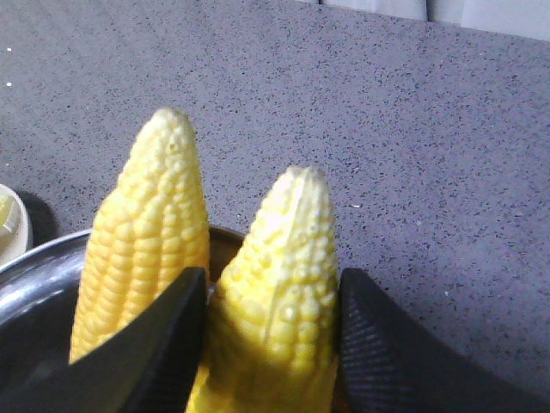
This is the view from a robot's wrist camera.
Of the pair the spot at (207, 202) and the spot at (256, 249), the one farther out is the spot at (207, 202).
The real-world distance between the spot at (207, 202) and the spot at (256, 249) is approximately 25.0 cm.
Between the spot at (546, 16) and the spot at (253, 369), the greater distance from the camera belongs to the spot at (546, 16).
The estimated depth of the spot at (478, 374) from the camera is 7.0 cm.
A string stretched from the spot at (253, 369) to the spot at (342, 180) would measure 24.0 cm.
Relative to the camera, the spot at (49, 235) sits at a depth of 37.9 cm.
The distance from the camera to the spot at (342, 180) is 33.0 cm.
